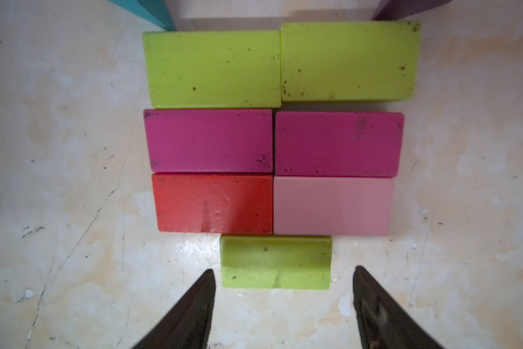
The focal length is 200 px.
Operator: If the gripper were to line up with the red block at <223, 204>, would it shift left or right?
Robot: Left
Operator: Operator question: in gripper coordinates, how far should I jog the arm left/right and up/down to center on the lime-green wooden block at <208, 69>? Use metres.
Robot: 0.033 metres to the left, then 0.087 metres up
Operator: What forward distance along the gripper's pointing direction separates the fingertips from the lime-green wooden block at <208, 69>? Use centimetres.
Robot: 3.4 centimetres
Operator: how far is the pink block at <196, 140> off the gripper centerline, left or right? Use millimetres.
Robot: 41 millimetres to the left
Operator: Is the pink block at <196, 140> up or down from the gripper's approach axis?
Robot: Up
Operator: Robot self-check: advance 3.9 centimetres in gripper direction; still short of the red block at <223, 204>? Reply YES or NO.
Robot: NO
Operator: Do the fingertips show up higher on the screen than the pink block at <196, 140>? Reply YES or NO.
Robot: NO
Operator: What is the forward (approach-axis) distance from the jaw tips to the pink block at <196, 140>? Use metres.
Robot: 0.027 metres
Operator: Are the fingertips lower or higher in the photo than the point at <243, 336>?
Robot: Higher
